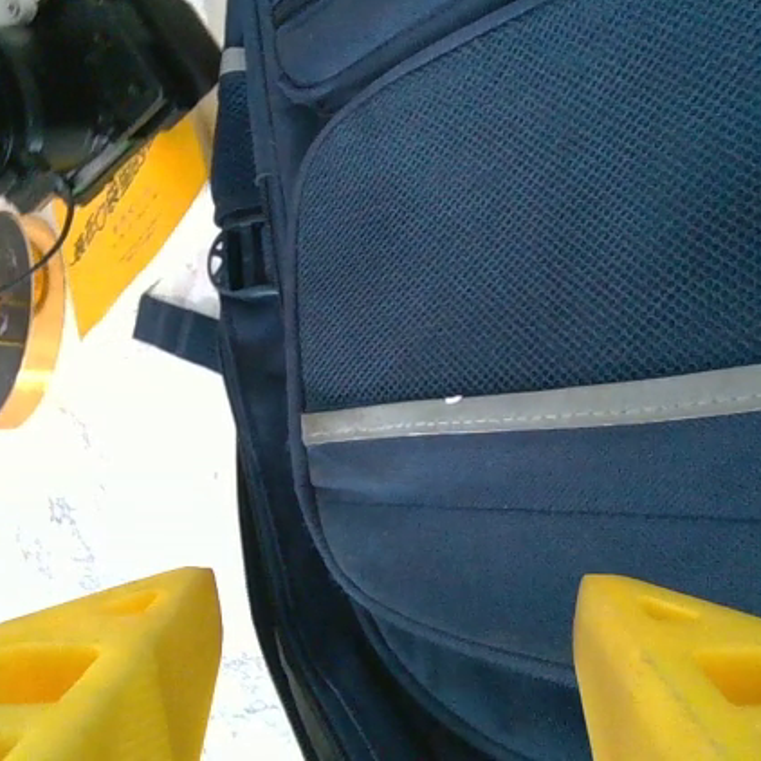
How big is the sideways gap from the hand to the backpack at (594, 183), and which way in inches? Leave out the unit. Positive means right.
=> +1.7
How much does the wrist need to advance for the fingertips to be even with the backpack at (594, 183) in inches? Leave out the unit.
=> 3.7
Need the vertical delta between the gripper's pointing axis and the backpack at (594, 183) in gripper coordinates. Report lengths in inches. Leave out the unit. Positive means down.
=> -1.4
